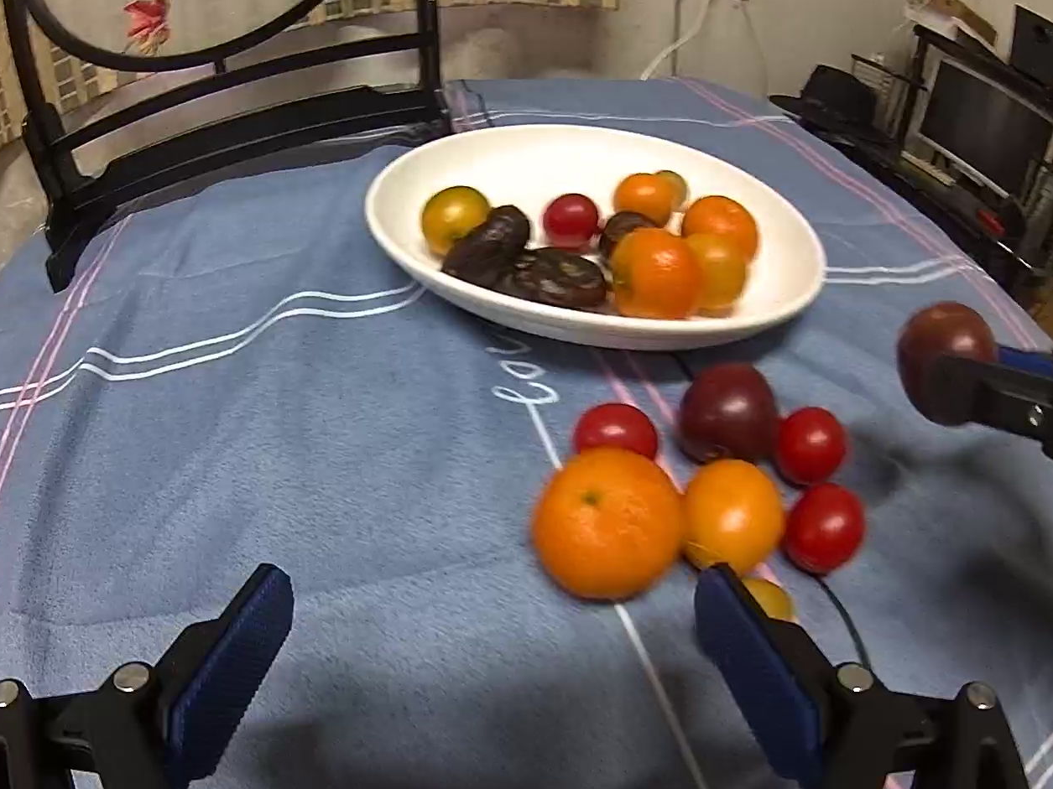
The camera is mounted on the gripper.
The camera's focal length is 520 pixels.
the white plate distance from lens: 12.9 inches
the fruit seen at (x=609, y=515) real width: 1.7 inches
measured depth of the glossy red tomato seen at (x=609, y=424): 6.5 inches
